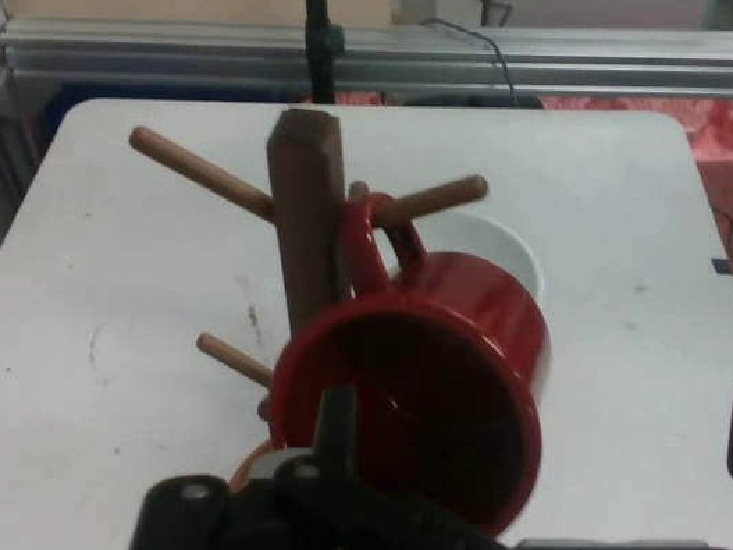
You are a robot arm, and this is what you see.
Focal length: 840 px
For this image, is pixel [355, 347] less than 10 cm away from the camera? True or false?

false

I want to know how far pixel [2, 301] is from the camera. A rough figure will do. Tell me briefly.

Approximately 68 cm.

Need depth of pixel [162, 215] from the camera. A rough figure will do. Tell me briefly.

It's roughly 74 cm from the lens.

Range to pixel [188, 113]? A rough figure will do. Tell me briefly.

That's 84 cm.

